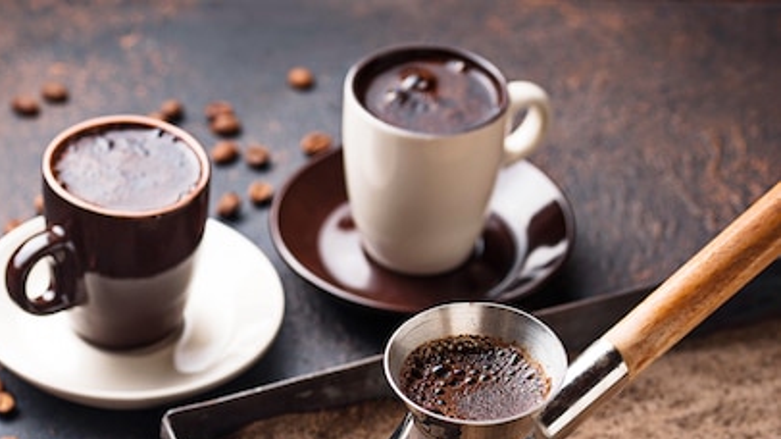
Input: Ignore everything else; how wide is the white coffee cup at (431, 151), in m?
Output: 0.063 m
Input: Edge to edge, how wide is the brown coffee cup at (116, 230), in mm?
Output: 57 mm
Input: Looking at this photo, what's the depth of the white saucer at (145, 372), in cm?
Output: 77.7 cm
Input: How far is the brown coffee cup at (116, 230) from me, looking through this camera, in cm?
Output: 73.8 cm
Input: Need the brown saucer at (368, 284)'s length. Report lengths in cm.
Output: 12.0 cm
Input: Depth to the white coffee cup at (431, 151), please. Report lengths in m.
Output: 0.770 m
